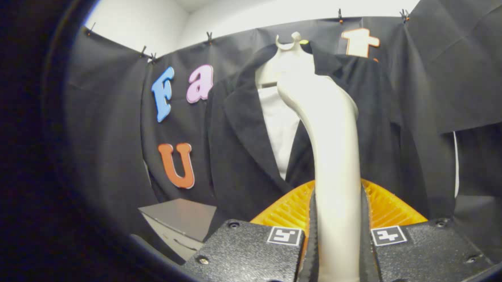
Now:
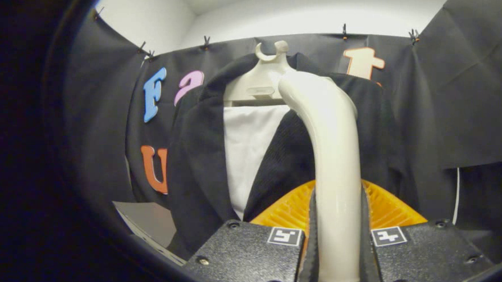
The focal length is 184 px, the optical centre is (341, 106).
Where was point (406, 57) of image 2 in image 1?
[399, 34]
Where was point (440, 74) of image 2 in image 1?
[430, 49]
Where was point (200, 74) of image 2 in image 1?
[209, 68]
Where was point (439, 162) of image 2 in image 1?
[436, 127]
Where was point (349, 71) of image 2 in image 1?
[348, 51]
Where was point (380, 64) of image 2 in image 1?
[376, 42]
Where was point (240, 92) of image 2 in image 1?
[267, 76]
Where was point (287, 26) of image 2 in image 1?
[285, 14]
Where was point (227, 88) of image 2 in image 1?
[256, 74]
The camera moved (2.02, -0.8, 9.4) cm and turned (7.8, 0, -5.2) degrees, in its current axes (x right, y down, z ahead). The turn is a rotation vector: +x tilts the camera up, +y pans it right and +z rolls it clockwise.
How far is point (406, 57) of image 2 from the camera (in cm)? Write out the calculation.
In image 1: (399, 34)
Lens distortion: too large to triangulate
Estimated depth ≈ 93.7 cm
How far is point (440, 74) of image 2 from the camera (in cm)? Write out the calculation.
In image 1: (430, 49)
Lens distortion: too large to triangulate
Estimated depth ≈ 70.3 cm
